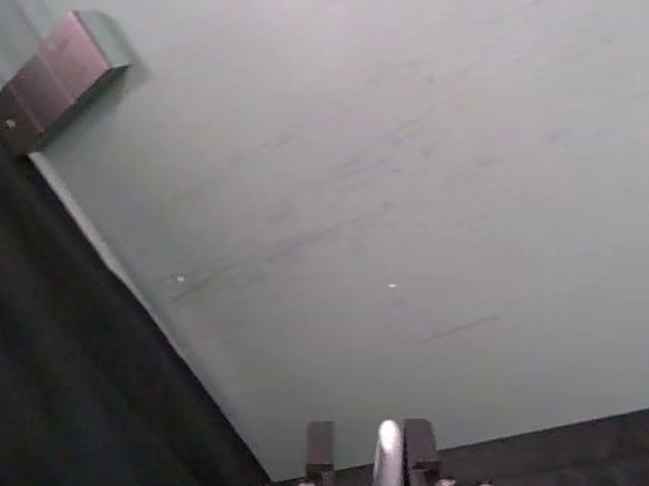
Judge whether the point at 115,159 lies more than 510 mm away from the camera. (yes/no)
Yes

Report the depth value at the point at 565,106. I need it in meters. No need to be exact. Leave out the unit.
0.60

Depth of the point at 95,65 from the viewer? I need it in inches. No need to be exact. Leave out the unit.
30

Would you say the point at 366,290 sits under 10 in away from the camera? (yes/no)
No

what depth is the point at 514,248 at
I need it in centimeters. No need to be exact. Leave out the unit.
69

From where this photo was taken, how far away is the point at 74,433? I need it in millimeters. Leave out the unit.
908

